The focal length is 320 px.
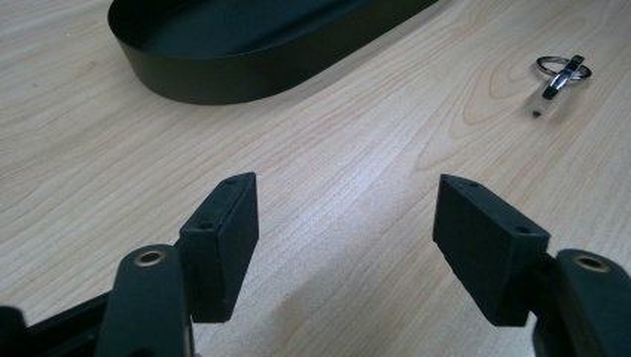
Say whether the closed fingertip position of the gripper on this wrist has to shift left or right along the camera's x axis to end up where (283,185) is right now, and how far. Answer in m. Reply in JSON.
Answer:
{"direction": "left", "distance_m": 0.025}

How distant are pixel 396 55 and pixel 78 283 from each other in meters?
0.215

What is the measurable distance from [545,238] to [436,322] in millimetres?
63

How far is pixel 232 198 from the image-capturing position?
8.2 cm

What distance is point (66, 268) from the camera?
133 mm

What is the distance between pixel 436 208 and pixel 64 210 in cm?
16.4

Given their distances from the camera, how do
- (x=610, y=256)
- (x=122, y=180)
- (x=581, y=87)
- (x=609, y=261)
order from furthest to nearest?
(x=581, y=87) > (x=122, y=180) > (x=610, y=256) > (x=609, y=261)

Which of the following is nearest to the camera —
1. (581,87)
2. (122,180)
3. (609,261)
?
(609,261)

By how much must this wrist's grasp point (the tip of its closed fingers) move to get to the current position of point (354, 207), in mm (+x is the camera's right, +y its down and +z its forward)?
(8, 7, 33)

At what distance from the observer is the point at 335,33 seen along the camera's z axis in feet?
0.656

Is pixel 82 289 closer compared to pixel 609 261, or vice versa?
pixel 609 261

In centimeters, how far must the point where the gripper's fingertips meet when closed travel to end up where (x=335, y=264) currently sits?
3.3

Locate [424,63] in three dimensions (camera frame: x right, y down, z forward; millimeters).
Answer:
(72, -75, 210)

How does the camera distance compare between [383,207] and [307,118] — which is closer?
[383,207]

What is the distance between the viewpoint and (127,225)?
0.145m

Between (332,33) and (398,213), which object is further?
(332,33)

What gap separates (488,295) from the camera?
7.4 centimetres

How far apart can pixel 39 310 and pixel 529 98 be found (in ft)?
0.840

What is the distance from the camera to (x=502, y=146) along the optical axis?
0.162 metres

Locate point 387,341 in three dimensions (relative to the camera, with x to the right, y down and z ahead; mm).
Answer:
(25, 57, 111)

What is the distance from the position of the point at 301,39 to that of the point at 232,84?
0.047m

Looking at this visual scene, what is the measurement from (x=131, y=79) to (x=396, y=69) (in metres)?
0.175

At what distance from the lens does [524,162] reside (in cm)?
15.6

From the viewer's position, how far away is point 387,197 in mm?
148

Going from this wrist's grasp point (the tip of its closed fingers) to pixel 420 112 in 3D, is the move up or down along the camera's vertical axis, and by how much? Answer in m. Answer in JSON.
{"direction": "up", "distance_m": 0.044}

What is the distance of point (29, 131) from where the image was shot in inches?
7.28

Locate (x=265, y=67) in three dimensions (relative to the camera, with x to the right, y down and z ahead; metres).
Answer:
(-0.027, -0.062, 0.182)
